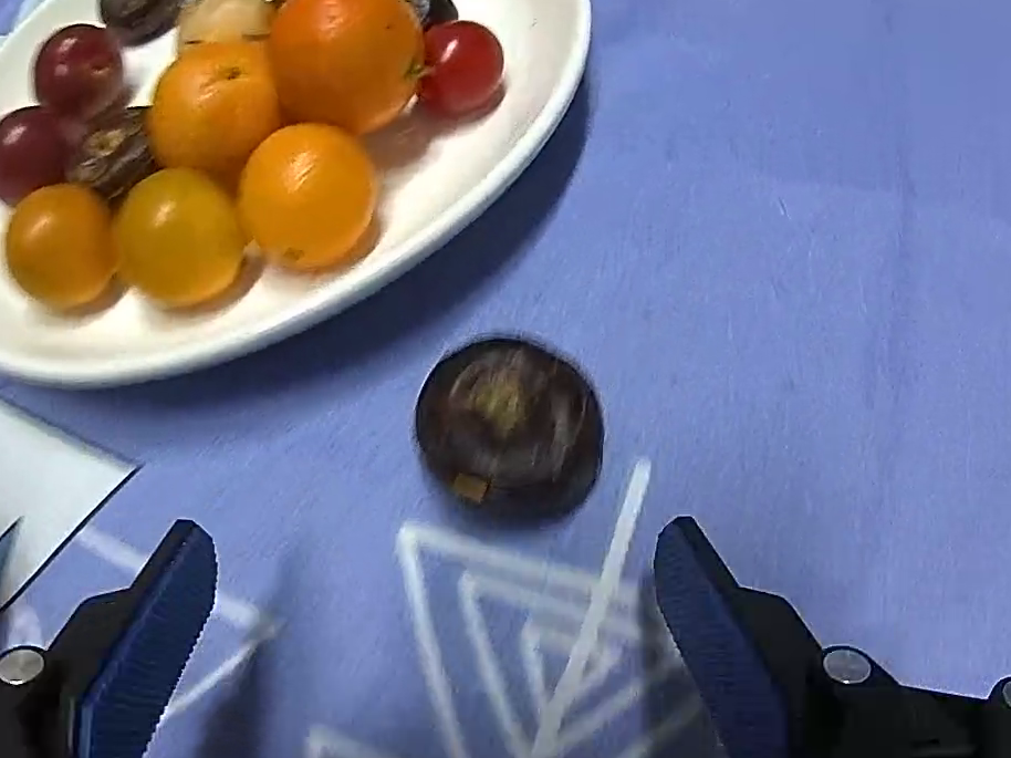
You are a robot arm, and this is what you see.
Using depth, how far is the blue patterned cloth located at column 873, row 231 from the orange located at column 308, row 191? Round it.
6 inches
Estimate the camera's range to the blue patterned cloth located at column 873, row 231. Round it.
6 inches
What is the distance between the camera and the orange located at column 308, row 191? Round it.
6 inches
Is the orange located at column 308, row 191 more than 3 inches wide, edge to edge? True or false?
False
